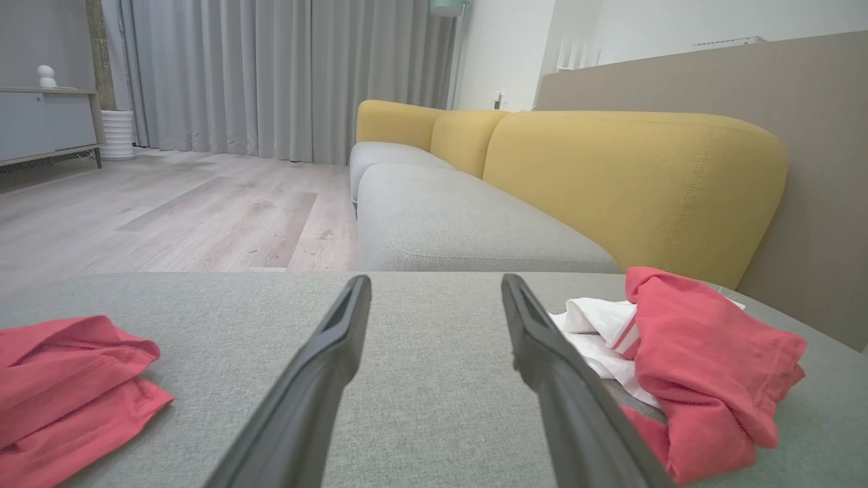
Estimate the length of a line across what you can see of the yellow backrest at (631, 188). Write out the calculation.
Physical size ≈ 38.3 cm
Edge pixels: (619, 262), (645, 112)
Size in the image = √((645 − 619)² + (262 − 112)²) = 152 px
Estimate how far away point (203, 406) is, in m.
0.205
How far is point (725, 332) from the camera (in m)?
0.255
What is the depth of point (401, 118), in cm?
261.1
